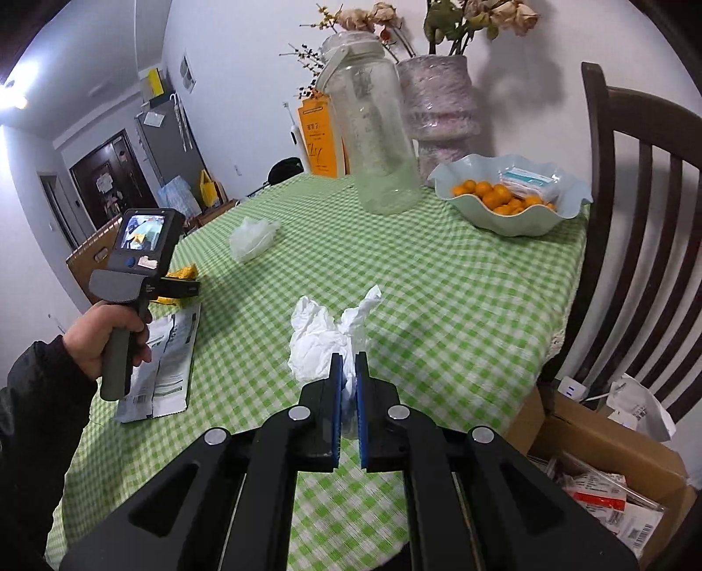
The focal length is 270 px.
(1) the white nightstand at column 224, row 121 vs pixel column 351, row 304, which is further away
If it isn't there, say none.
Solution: none
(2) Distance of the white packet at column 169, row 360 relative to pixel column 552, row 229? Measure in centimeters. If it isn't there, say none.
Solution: 49.8 cm.
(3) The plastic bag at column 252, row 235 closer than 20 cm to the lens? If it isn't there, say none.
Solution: No.
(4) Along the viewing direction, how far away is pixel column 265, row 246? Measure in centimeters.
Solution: 41.1 cm.
